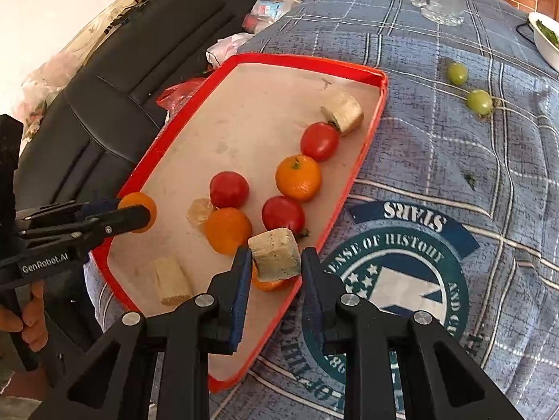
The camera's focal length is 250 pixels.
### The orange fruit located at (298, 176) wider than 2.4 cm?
yes

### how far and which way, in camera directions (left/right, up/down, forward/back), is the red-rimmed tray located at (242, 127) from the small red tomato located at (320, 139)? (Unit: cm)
left 7.0 cm, then up 2.7 cm, then forward 6.6 cm

